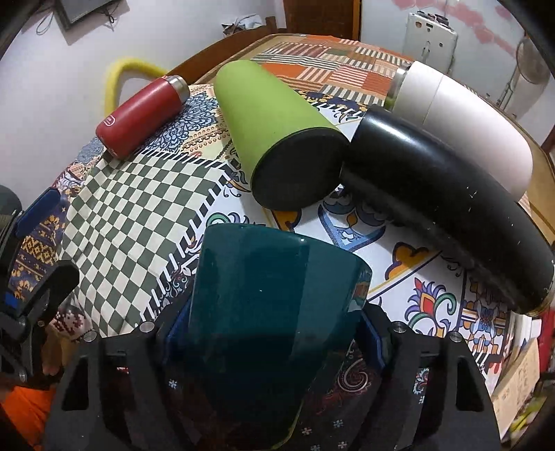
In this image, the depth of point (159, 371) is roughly 5.4 cm.
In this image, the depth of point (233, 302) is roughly 6.9 cm.
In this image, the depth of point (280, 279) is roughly 6.9 cm.
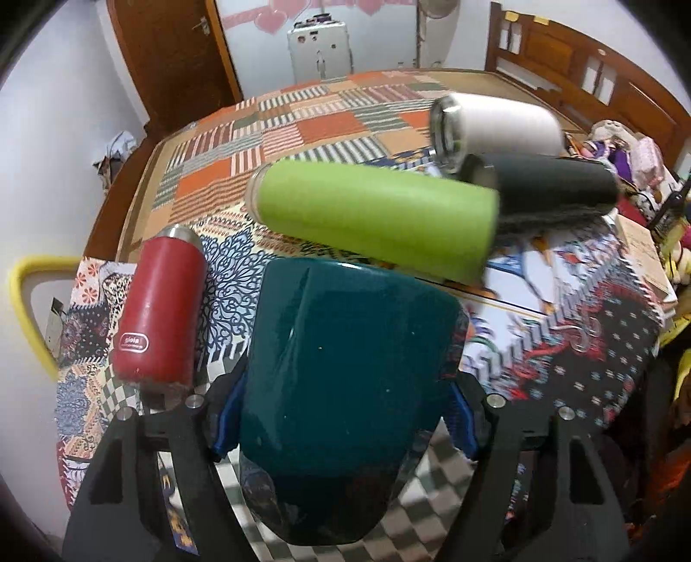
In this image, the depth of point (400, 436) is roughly 6.6 cm.
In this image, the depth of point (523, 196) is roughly 15.2 cm.
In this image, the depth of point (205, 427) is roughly 6.4 cm.
